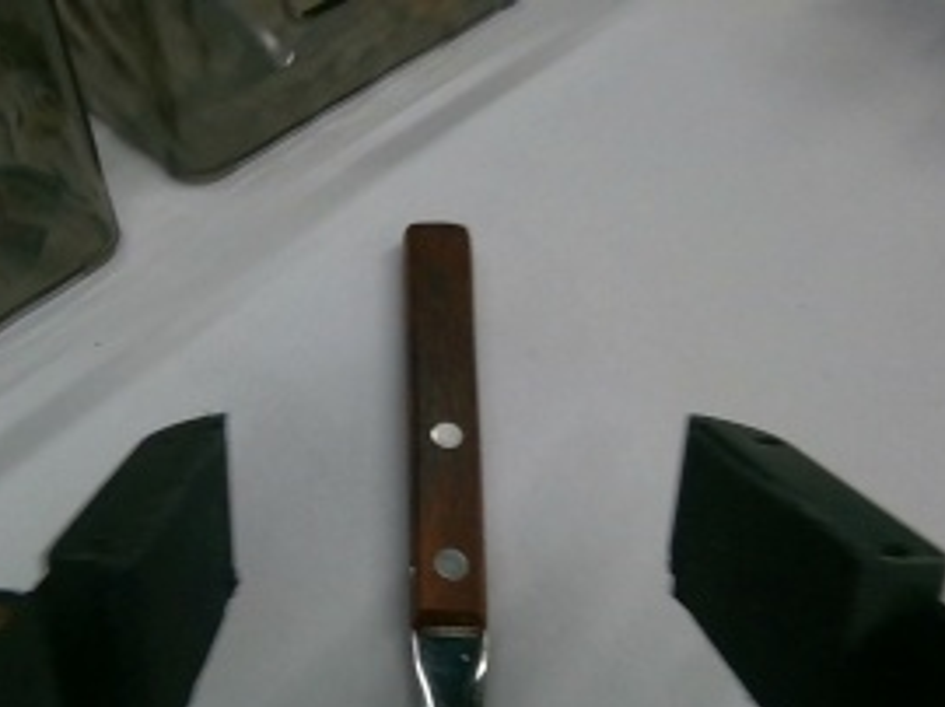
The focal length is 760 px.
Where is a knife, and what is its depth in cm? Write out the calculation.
Position in the image: (446, 551)
Opposite edges: (409, 532), (479, 531)
Size in pixels = √((479 − 409)² + (532 − 531)²) = 70 px
True size ≈ 1.3 cm
Depth = focal length × true size ÷ size in pixels = 760 × 1.3 ÷ 70 = 14.1 cm
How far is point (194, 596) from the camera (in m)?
0.083
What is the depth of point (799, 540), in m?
0.073
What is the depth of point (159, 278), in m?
0.180
